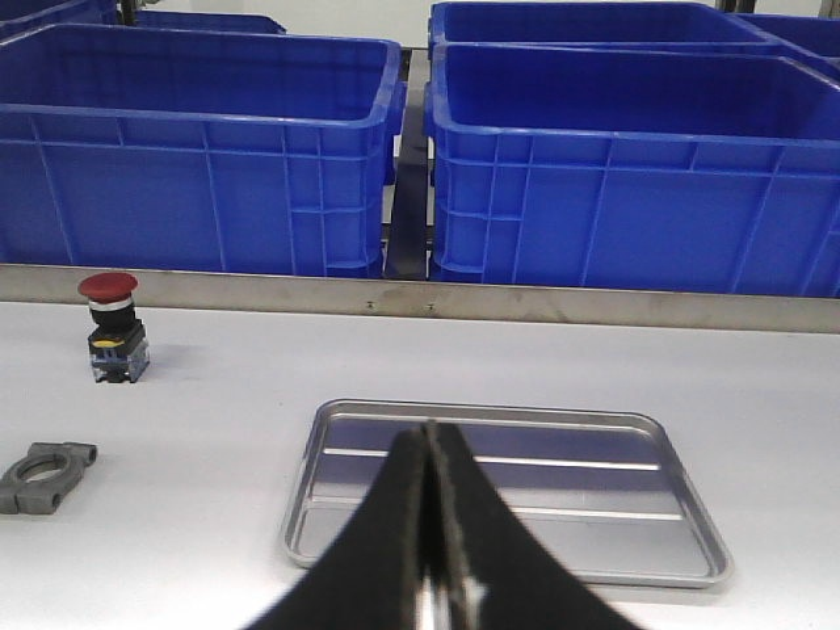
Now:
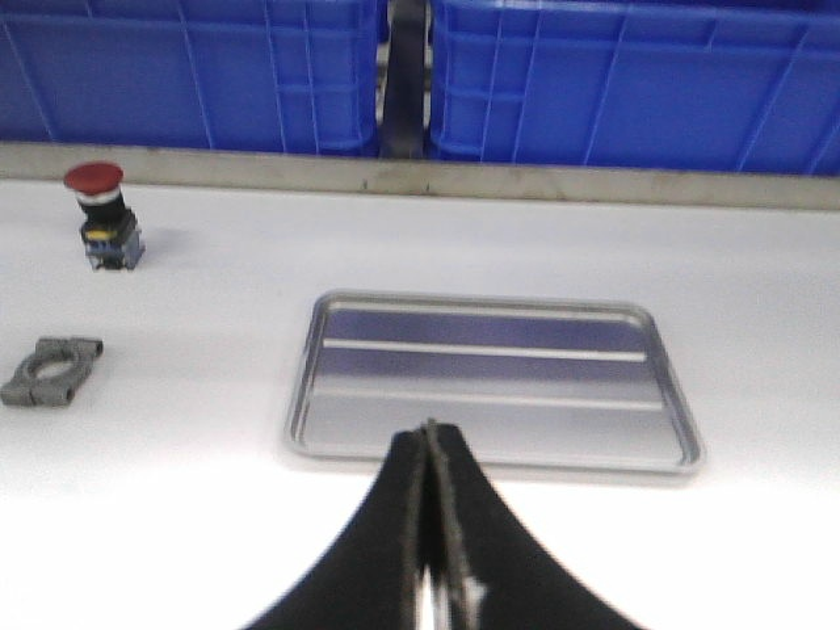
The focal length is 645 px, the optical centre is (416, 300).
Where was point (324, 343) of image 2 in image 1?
[325, 451]
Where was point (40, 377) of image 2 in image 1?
[28, 481]
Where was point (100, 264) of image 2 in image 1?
[103, 376]
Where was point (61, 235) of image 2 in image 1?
[67, 352]
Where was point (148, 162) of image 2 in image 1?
[162, 284]
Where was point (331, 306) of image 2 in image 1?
[332, 416]
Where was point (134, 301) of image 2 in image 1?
[133, 410]
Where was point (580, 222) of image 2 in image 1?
[583, 340]
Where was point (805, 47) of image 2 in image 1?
[782, 170]
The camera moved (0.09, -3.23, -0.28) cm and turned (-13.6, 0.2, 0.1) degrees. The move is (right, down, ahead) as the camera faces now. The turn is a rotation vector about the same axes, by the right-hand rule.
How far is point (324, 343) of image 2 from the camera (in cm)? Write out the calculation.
In image 1: (325, 451)
Lens distortion: small
With the camera's turn undone = (325, 451) rotated by (13.6, -0.2, -0.1) degrees = (325, 295)
Disparity in y = 295 - 343 = -48 px
Pixels from centre = 295 - 300 = -5 px
Depth = (focal length × move down - pixels from centre × move ahead) / disparity = (645 × (-3.23) - (-5) × (-0.28)) / (-48) = (-2083.35 - 1.4) / (-48) = -2084.75 / (-48) = 43.4 cm
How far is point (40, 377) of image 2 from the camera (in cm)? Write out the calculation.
In image 1: (28, 481)
Lens distortion: small
With the camera's turn undone = (28, 481) rotated by (13.6, -0.2, -0.1) degrees = (39, 324)
Disparity in y = 324 - 377 = -53 px
Pixels from centre = 324 - 300 = 24 px
Depth = (focal length × move down - pixels from centre × move ahead) / disparity = (645 × (-3.23) - 24 × (-0.28)) / (-53) = (-2083.35 - (-6.72)) / (-53) = -2076.63 / (-53) = 39.2 cm
